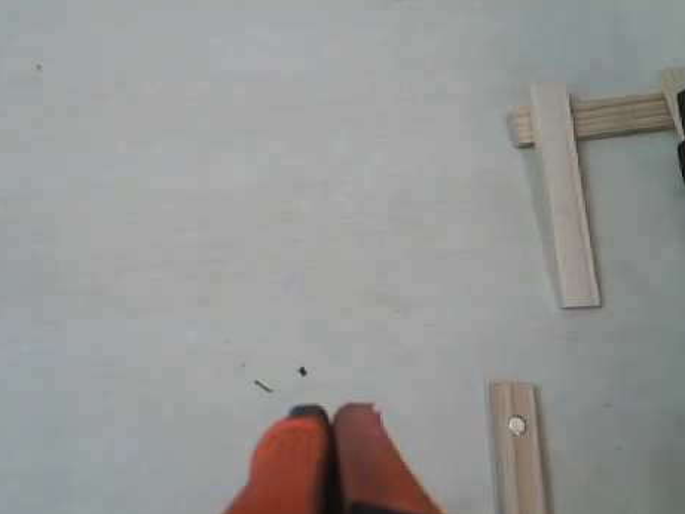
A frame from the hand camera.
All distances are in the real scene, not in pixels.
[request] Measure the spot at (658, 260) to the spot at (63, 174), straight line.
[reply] 280 mm
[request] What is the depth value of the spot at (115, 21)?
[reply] 345 mm
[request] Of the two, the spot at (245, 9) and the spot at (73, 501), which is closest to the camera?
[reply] The spot at (73, 501)
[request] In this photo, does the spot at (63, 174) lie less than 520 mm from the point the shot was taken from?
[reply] Yes
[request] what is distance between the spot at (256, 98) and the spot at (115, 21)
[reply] 75 mm
